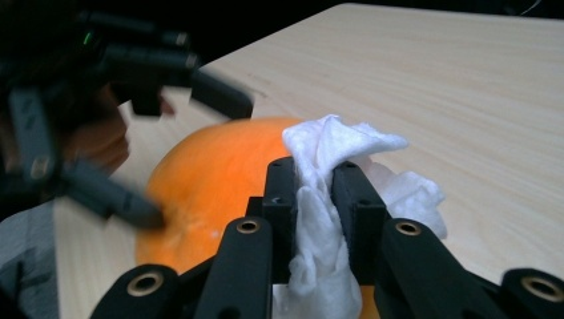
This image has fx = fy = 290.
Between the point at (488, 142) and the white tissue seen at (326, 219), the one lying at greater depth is the point at (488, 142).
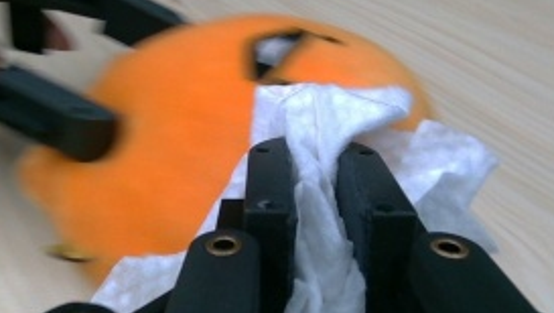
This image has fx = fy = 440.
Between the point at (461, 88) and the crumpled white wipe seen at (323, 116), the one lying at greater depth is the point at (461, 88).
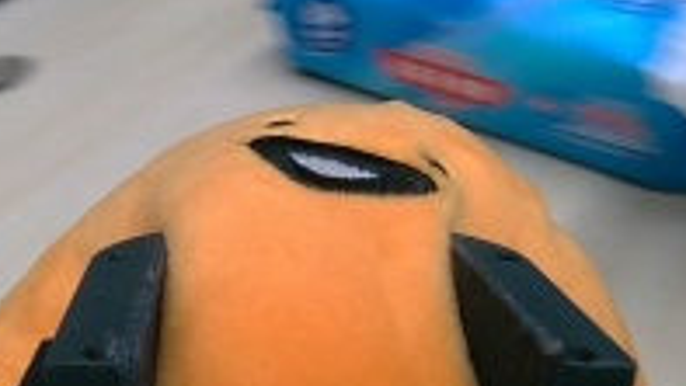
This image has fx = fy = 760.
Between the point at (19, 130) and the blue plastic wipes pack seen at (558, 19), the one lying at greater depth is the point at (19, 130).
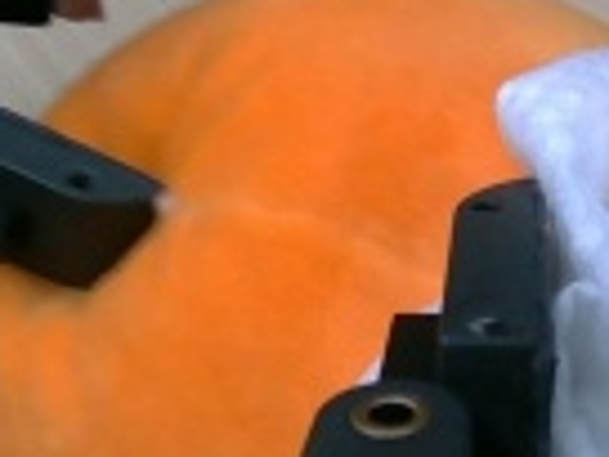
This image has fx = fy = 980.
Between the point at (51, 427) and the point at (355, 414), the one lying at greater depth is the point at (51, 427).
